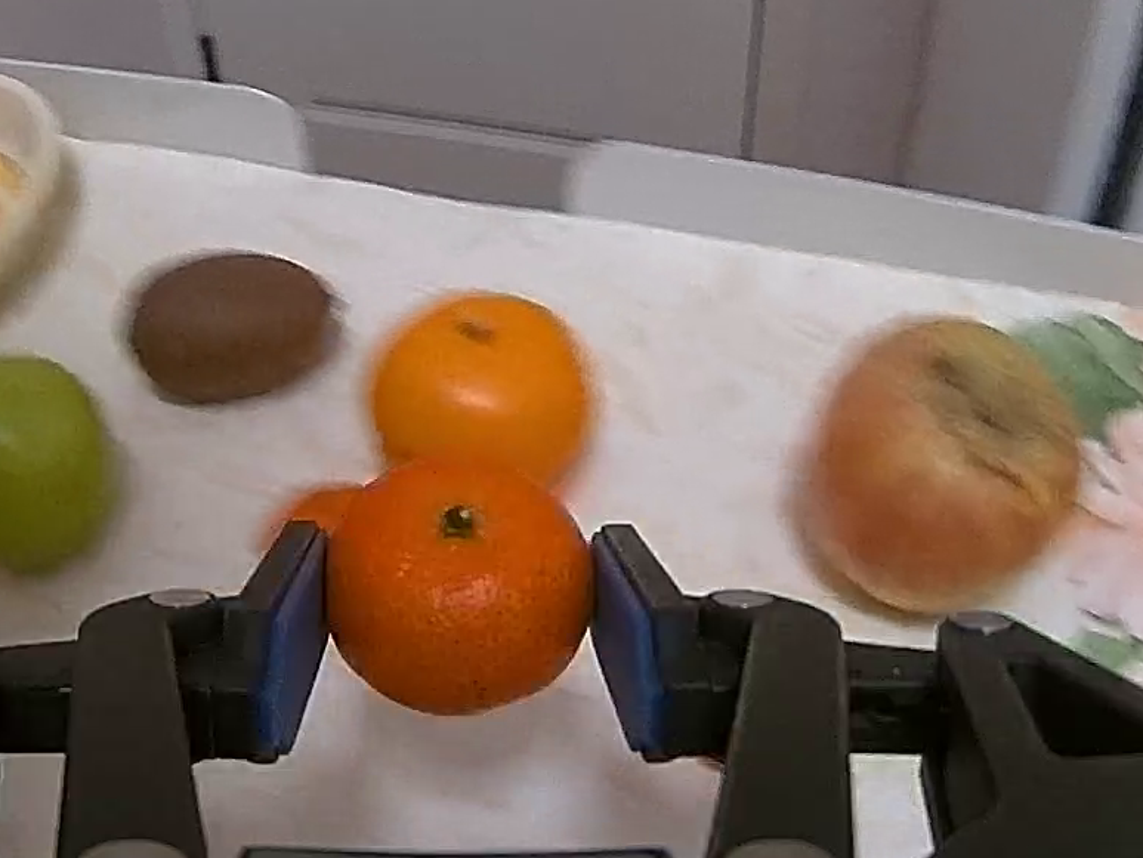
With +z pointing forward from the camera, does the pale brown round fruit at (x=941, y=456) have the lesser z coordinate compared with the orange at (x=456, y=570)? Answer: no
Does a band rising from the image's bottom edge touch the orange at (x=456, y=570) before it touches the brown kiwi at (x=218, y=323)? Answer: yes
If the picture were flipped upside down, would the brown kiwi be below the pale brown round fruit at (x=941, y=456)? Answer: yes
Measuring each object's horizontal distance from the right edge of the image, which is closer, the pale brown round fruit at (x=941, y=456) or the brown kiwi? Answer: the pale brown round fruit
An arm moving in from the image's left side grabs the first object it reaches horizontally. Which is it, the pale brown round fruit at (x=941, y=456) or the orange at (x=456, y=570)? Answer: the orange
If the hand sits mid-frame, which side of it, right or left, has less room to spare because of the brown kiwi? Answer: left
